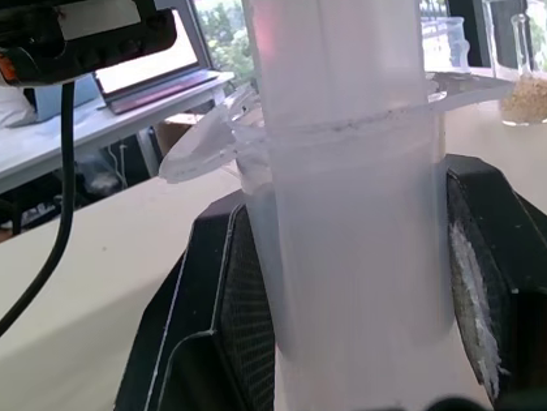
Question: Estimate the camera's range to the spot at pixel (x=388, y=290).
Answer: The depth is 3.2 in.

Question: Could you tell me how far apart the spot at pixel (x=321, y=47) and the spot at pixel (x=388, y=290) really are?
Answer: It comes to 1.5 in.

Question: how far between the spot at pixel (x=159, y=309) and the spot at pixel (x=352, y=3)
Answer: Roughly 1.9 in in a straight line.

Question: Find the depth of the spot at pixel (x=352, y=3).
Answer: About 2.6 in.

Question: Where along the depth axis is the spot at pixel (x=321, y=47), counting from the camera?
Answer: Somewhere near 2.7 in.

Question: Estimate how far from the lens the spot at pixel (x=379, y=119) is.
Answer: 2.8 in.

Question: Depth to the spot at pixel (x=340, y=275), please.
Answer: Approximately 3.1 in.

